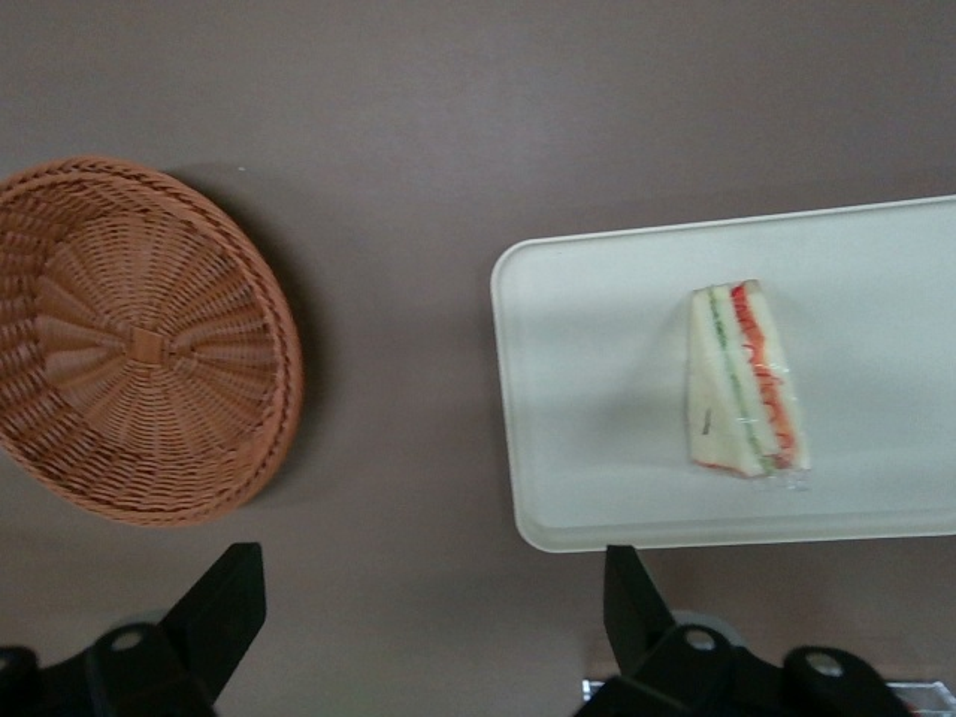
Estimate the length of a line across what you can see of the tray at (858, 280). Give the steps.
Real size ~ 26.4 cm
Edges: (722, 222), (738, 542)
Size in pixels = sqrt((738 - 722)**2 + (542 - 222)**2) = 320 px
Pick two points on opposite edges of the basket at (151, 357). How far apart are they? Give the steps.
Real size ~ 28.2 cm
Edges: (151, 171), (151, 525)
Size in pixels = 525 - 171 = 354 px
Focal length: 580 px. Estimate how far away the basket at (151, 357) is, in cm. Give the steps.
Distance = focal length * real size / size in pixels = 580 * 28.2 / 354 = 46.2 cm
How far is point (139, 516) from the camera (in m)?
0.480
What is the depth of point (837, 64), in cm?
38.8
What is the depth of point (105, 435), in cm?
51.0
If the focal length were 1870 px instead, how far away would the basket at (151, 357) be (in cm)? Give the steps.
Distance = focal length * real size / size in pixels = 1870 * 28.2 / 354 = 149.0 cm
